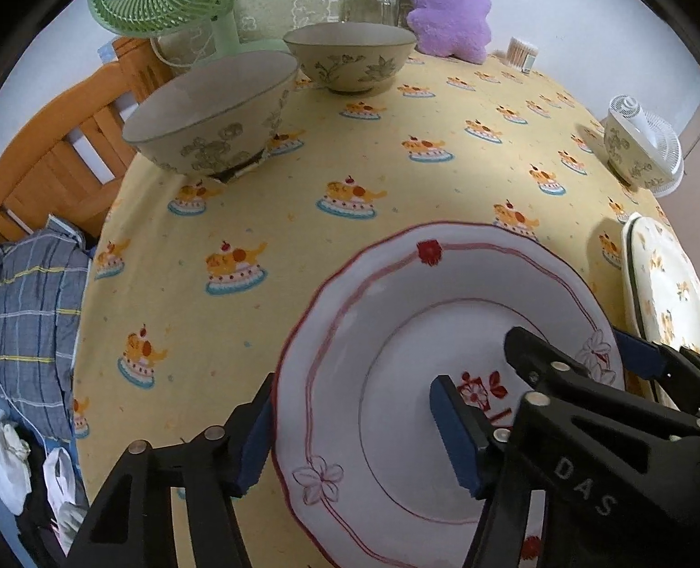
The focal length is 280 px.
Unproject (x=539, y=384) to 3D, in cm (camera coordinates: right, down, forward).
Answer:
(6.7, 3.4, 7.8)

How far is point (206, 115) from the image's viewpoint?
10.8 centimetres

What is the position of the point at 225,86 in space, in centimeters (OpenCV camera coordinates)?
(-6.1, -9.8, 10.2)

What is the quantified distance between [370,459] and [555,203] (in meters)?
0.234

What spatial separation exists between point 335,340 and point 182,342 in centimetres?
9.1

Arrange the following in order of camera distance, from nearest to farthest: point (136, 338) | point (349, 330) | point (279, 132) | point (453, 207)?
point (349, 330)
point (136, 338)
point (453, 207)
point (279, 132)

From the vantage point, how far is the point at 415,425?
111 millimetres

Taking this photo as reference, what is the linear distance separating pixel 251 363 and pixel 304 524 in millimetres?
81

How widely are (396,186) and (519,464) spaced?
171 millimetres

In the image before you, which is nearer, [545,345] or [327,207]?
[545,345]

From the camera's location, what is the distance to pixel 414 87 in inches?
9.97

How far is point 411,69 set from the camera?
28.0 cm

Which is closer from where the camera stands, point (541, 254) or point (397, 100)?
point (541, 254)

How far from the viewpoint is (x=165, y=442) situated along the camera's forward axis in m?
0.109

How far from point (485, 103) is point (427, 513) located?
375mm

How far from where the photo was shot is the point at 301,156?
19.5cm

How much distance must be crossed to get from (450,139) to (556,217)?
0.360 feet

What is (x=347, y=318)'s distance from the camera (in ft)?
0.370

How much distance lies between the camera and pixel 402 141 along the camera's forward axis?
0.668 feet

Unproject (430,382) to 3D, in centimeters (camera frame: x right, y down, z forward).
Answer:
(3.7, 4.5, 11.9)

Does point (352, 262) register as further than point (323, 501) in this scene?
Yes

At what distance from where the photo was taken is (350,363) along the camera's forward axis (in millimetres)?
112

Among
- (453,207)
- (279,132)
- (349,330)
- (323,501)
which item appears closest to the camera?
(323,501)
